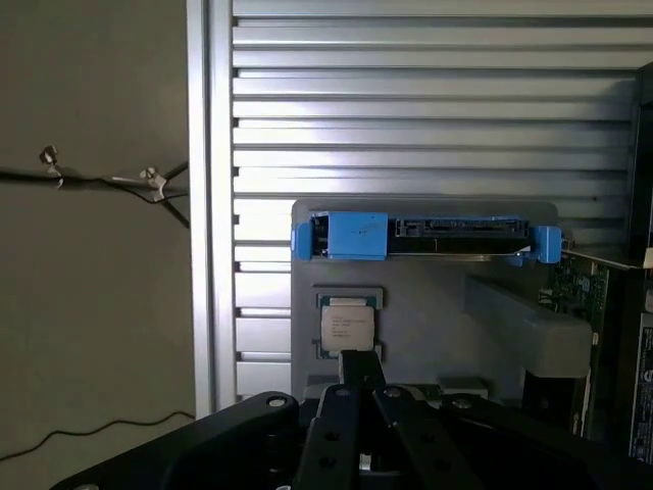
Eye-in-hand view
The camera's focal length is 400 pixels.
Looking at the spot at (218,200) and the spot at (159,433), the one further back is the spot at (159,433).
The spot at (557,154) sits 32.0cm from the camera.
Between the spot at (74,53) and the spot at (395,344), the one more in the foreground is the spot at (395,344).
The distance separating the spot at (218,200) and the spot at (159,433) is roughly 112.7cm.
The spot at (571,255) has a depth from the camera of 26.4cm.
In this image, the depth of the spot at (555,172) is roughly 32.2cm.
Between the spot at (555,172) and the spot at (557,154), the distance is 1.4cm.
